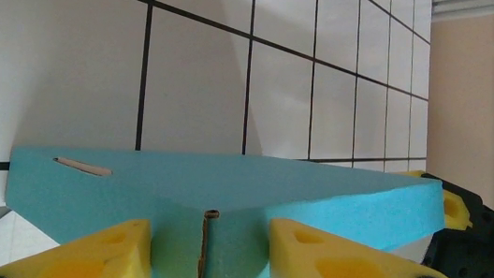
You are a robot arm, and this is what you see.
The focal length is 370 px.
Give the vertical distance between the gripper's pointing direction and the paper box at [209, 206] in the hand-mounted camera view. Use centimetres.
1.2 centimetres up
From the camera, how far is the paper box?
a: 13.2 centimetres b: 5.6 centimetres c: 3.6 centimetres d: 8.6 centimetres
d
